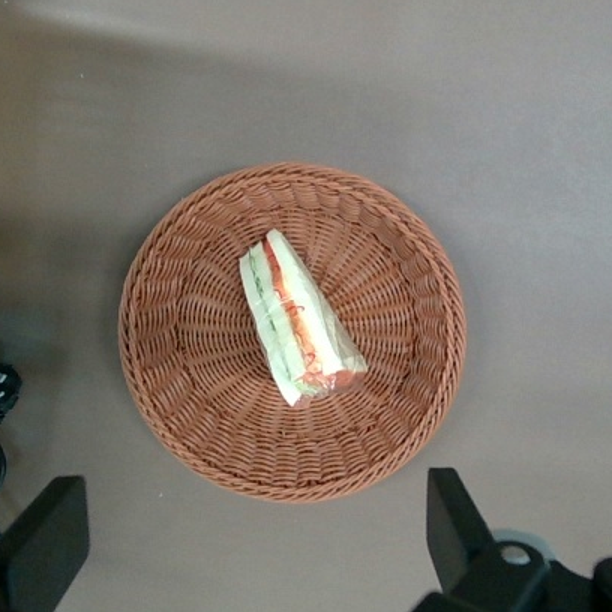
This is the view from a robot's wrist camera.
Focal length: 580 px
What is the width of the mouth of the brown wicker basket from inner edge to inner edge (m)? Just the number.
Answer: 0.274
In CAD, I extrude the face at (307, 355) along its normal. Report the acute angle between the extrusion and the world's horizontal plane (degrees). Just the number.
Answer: 47
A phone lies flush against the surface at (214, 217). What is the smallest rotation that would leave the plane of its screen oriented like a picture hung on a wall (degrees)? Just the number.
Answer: 30
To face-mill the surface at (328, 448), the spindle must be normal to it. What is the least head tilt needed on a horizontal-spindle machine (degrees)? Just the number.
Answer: 42
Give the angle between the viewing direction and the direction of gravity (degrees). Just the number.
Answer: 11
